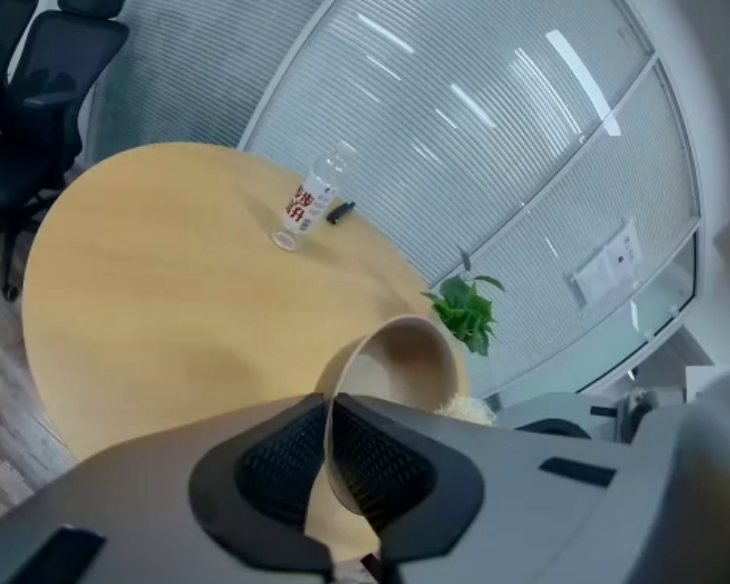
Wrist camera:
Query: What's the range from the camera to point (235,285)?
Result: I'd estimate 30.9 centimetres.
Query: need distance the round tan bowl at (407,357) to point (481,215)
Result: approx 99.8 centimetres
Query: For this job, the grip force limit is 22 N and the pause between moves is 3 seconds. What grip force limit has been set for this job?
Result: The grip force limit is 22 N.
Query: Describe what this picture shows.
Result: A gripper with black fingers is at the rim of a tan bowl over a round wooden table, with a clear bottle, a green plant and a glass partition with blinds beyond.
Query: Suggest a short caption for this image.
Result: Gripper at a bowl above a round table
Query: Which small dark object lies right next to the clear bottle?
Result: A small black object, like a cap or clip
